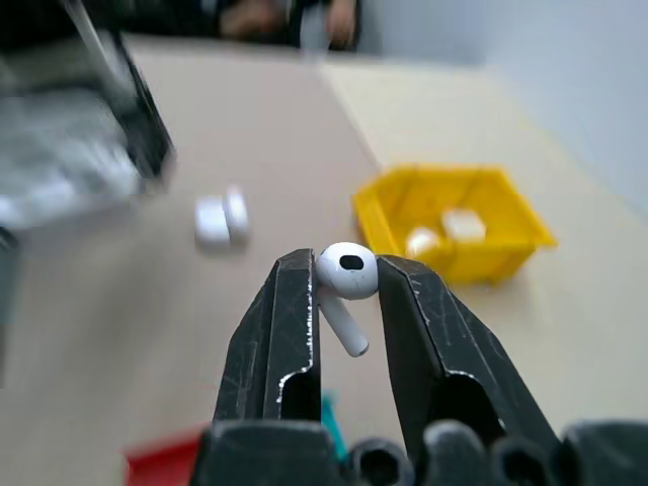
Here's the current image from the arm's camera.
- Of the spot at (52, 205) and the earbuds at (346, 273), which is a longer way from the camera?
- The spot at (52, 205).
